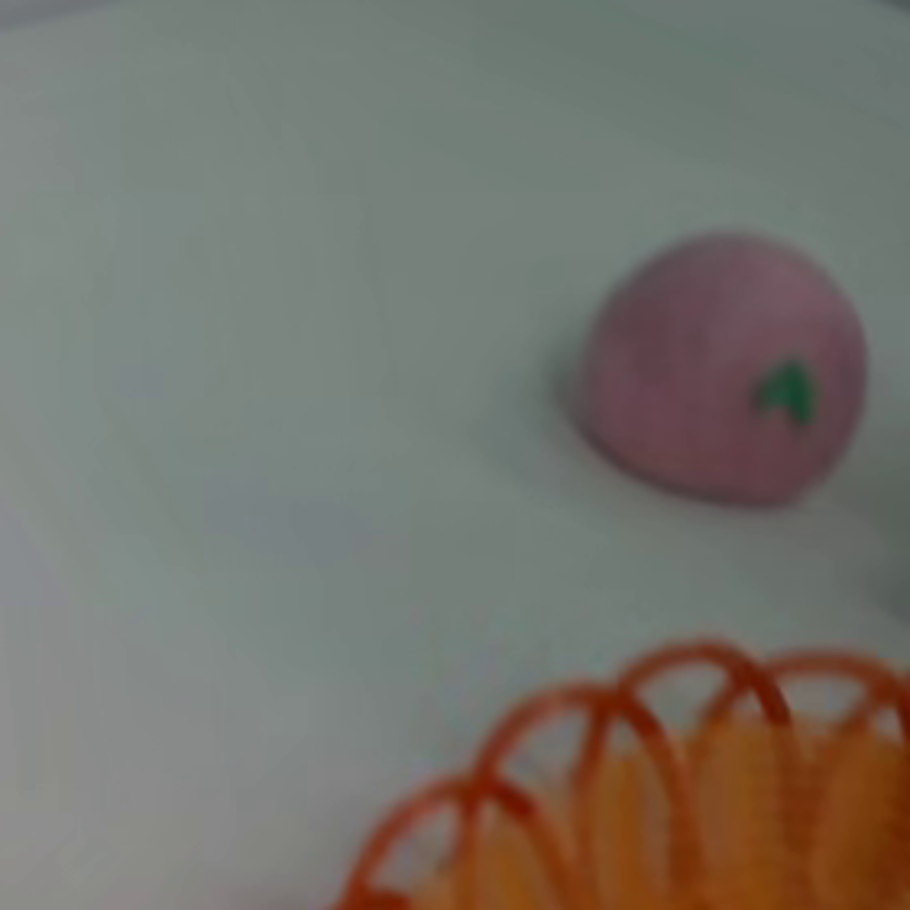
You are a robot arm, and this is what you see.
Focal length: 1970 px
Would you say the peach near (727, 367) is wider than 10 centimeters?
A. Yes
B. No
B
